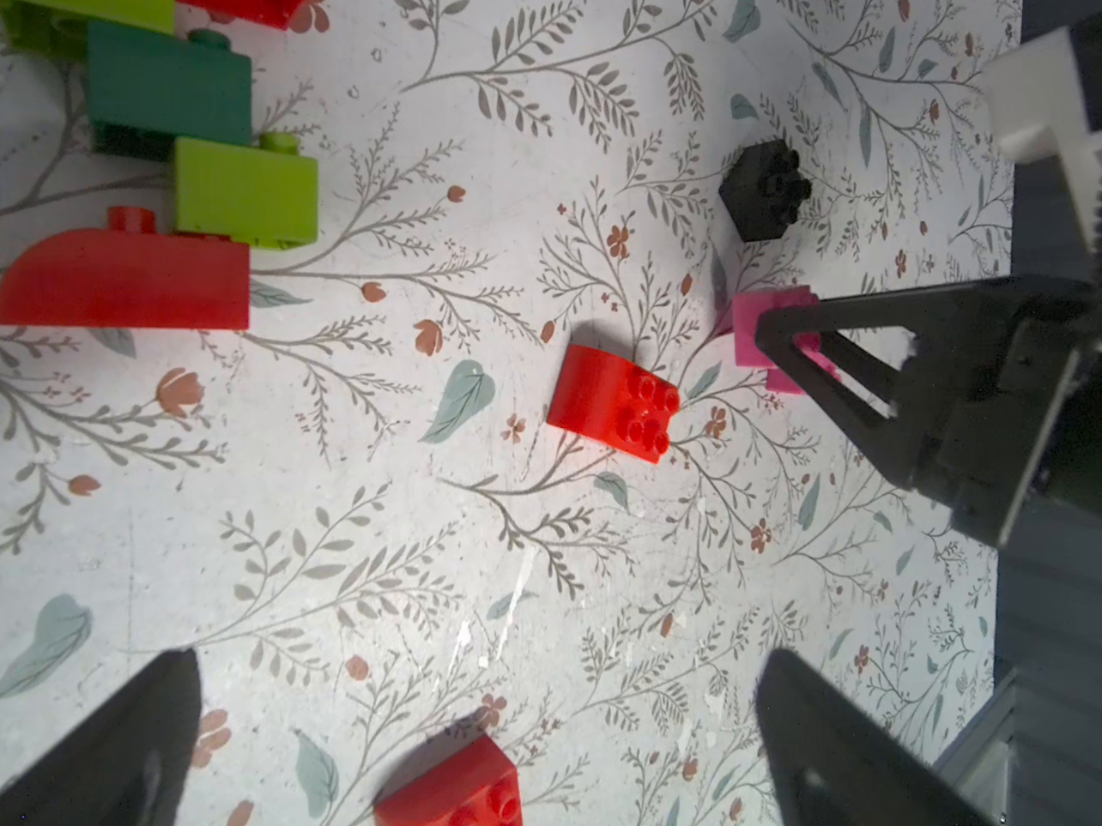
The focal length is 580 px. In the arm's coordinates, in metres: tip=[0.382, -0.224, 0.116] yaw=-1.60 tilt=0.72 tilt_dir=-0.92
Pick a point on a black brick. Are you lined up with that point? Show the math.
Black brick: pixel (765, 189)
Going straight down, the gripper lands at: (292, 518)
Offset right in the image ≈ 0.212 m
Offset up in the image ≈ 0.111 m
Image right, in the arm's axes = (cos(yaw), sin(yaw)) = (cos(-1.60), sin(-1.60)) = (-0.029, -1.000)
Image up, in the arm's axes = (-sin(yaw), cos(yaw)) = (1.000, -0.029)
Move = offset right × image right + offset up × image up = 0.212 × (-0.029, -1.000) + 0.111 × (1.000, -0.029) = (0.105, -0.215) m
Goal = tip + move = (0.382, -0.224) + (0.105, -0.215) = (0.487, -0.439) m
Length of the move = √(0.105² + (-0.215)²) = 0.239 m
Lined up (within 0.02 m)? 0.239 ≥ 0.02, so no
